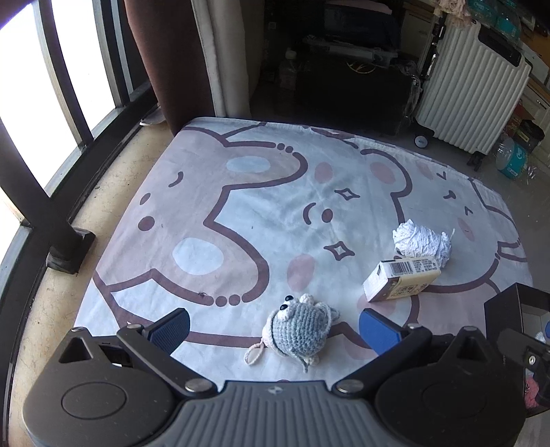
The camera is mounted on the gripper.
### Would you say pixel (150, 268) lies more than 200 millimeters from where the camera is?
yes

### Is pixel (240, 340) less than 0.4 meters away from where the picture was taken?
yes

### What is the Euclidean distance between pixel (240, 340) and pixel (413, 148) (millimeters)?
846 millimeters

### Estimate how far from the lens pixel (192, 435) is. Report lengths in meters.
0.042 meters

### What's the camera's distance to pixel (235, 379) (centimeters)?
22.3 centimeters

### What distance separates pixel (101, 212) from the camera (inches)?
15.5 inches

